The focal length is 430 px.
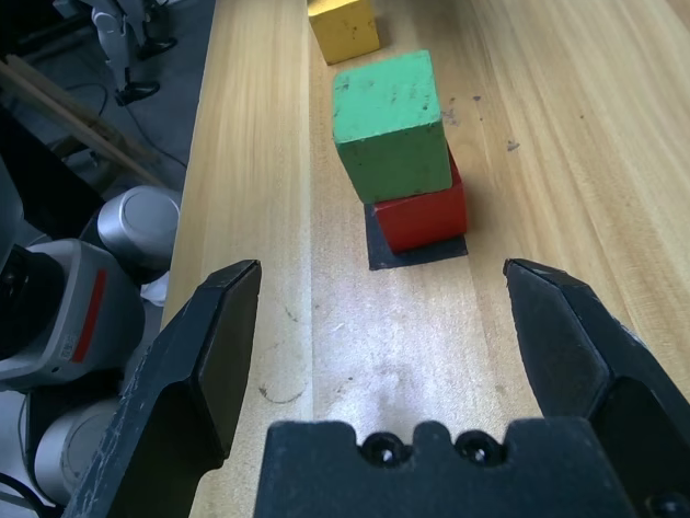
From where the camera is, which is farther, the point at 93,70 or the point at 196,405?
the point at 93,70

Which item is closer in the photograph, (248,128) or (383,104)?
(383,104)

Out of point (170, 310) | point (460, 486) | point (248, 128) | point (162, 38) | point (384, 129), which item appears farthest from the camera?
point (162, 38)

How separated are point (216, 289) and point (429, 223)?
0.13 metres

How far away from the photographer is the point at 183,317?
0.09 meters

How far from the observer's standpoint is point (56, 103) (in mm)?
1282

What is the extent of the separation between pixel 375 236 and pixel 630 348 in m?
0.16

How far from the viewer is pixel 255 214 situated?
26.2 centimetres

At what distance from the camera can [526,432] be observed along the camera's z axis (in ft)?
0.20

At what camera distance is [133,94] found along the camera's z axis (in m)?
1.92

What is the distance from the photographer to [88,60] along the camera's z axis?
7.221 feet

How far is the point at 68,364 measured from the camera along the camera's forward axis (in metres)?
0.37

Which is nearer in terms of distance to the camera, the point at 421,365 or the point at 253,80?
the point at 421,365

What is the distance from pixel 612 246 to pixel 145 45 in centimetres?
241.5

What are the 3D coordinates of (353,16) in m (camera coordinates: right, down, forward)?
(0.005, -0.157, 0.277)

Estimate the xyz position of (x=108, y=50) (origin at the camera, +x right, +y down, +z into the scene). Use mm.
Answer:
(-1052, -929, 1890)

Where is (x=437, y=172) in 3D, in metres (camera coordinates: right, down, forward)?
(0.038, -0.035, 0.175)

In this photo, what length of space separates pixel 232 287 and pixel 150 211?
0.41 metres

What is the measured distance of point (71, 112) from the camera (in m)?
1.32

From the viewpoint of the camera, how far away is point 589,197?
0.21 metres

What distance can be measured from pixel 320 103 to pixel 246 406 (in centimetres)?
19.9

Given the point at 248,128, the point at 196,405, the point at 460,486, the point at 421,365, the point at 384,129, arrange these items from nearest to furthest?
the point at 460,486, the point at 196,405, the point at 384,129, the point at 421,365, the point at 248,128

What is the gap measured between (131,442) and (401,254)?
0.17 meters
